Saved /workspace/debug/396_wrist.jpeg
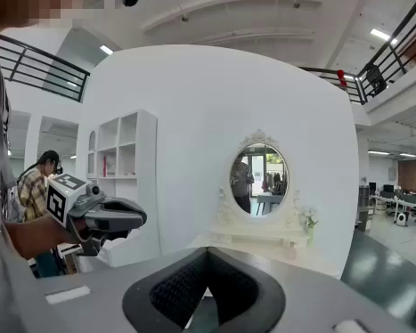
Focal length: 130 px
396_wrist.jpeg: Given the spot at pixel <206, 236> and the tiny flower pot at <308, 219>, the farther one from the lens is the spot at pixel <206, 236>.
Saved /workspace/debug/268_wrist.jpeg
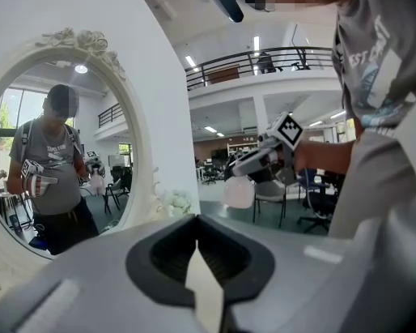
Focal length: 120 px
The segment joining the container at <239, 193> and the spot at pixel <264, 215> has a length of 8.6 ft.
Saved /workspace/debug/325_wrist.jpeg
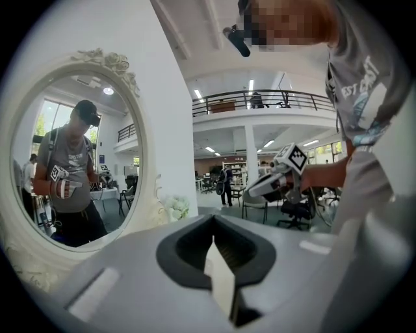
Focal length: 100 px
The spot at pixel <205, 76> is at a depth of 11.8 ft.
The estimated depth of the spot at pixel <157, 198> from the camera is 1.5 ft.
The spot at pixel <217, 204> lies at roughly 12.3 ft from the camera.
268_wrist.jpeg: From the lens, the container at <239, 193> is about 0.8 ft away.
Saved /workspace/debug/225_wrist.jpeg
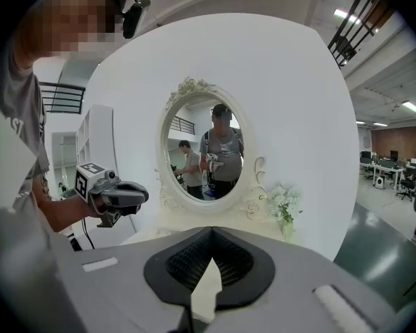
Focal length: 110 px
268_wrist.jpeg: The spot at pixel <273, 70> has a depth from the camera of 8.6 ft.
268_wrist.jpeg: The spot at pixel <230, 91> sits 8.6 ft from the camera.
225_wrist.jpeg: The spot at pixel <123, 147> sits 2.9 ft from the camera.
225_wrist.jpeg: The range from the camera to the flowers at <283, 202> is 1.2 ft.
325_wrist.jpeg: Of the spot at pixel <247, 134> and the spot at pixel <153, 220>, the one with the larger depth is the spot at pixel <247, 134>.
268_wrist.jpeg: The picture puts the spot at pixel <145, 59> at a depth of 1.7 ft.
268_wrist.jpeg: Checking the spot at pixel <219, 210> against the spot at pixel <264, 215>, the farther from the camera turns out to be the spot at pixel <219, 210>.
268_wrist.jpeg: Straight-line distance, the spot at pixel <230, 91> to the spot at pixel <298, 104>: 8.2 ft.
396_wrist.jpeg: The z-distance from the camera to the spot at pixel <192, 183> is 4.1 ft.
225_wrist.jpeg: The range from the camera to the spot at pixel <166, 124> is 2.0 ft.
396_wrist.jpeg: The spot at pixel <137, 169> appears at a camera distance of 3.9 ft.
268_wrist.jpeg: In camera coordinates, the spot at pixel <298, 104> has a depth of 10.7 ft.
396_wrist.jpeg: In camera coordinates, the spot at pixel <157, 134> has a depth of 4.6 ft.
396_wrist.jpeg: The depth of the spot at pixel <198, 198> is 4.0 ft.
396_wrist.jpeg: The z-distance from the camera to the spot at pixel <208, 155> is 3.9 ft.
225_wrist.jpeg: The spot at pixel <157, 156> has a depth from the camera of 2.2 ft.
